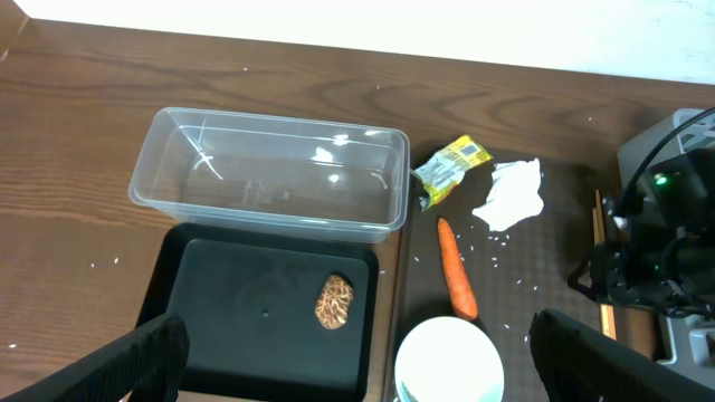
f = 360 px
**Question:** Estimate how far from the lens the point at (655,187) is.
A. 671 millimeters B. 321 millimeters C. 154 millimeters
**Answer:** B. 321 millimeters

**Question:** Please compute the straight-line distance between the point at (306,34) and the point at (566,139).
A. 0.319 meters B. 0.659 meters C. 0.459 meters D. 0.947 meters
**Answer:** C. 0.459 meters

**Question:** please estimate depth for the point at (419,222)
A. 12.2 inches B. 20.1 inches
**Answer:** B. 20.1 inches

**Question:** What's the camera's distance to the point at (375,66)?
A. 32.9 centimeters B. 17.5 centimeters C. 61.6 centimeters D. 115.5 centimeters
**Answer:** C. 61.6 centimeters

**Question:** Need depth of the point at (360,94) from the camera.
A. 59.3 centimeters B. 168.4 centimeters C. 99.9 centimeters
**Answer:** A. 59.3 centimeters

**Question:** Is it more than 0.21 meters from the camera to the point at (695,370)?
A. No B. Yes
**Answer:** B. Yes

